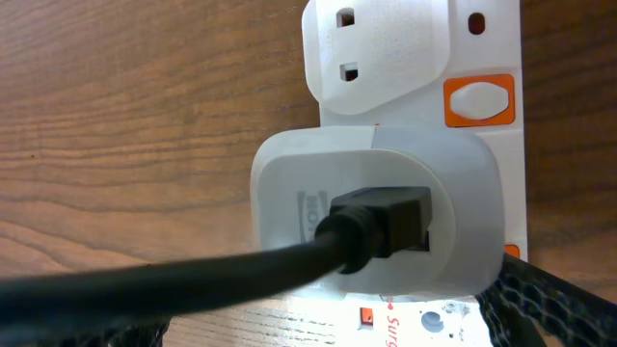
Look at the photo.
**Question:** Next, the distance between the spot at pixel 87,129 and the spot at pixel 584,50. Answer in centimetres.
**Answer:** About 25.8 cm

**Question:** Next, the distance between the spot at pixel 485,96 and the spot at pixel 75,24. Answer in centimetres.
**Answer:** About 24.0 cm

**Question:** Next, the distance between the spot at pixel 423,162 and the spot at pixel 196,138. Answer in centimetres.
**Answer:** About 13.2 cm

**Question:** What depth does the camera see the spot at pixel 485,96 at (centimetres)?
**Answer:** About 9.7 cm

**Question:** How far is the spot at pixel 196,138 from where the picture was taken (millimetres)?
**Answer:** About 170 mm

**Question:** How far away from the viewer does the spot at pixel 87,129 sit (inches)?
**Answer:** About 8.0 in

